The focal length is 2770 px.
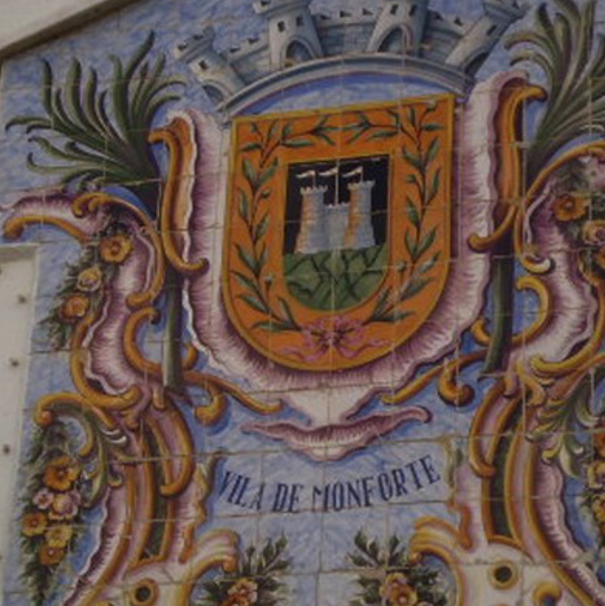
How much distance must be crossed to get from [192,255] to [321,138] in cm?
66

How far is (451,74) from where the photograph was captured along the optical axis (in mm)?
10357

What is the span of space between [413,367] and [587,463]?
2.45 ft

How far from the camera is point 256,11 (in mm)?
10786

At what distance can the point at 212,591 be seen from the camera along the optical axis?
981 cm

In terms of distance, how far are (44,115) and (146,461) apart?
1622 millimetres

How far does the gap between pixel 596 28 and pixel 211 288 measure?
1.73 meters

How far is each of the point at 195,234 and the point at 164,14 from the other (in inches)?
40.3

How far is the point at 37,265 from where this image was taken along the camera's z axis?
10628mm

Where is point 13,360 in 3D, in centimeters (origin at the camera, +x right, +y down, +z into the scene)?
(-109, 22, 1048)

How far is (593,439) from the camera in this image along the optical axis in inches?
378

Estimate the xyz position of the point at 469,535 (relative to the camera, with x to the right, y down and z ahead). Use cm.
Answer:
(58, 81, 959)

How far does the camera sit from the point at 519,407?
383 inches

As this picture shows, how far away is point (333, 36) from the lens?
10.6 m

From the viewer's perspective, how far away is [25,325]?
10.5 metres

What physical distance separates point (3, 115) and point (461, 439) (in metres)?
2.49

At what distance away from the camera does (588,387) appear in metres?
9.68

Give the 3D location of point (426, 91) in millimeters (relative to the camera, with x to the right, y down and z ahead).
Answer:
(463, -790, 10357)
